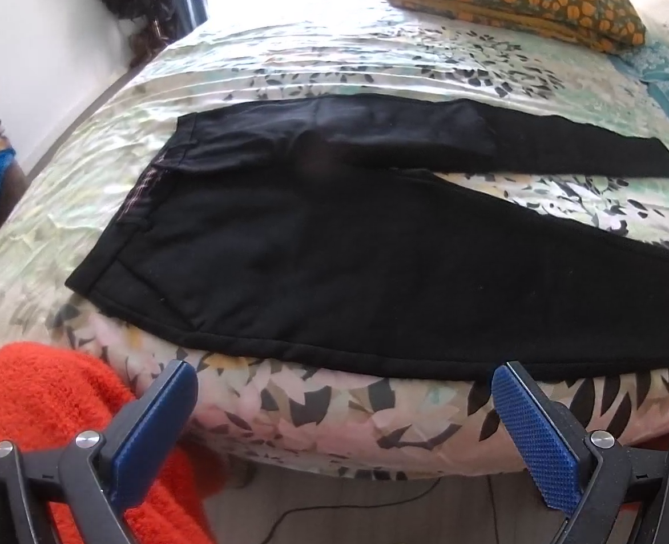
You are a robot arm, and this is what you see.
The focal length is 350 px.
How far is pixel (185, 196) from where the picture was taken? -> The range from the camera to pixel (185, 196) is 367mm.
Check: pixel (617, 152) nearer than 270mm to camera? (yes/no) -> no
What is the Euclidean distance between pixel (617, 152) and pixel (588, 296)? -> The Euclidean distance from pixel (617, 152) to pixel (588, 296) measures 378mm.
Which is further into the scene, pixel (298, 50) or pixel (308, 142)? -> Of the pair pixel (298, 50) and pixel (308, 142), the one farther out is pixel (298, 50).
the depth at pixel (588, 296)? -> The camera is separated from pixel (588, 296) by 274mm.
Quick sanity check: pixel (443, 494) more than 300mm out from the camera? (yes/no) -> yes
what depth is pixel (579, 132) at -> Seen from the camera, pixel (579, 132) lies at a depth of 469mm.
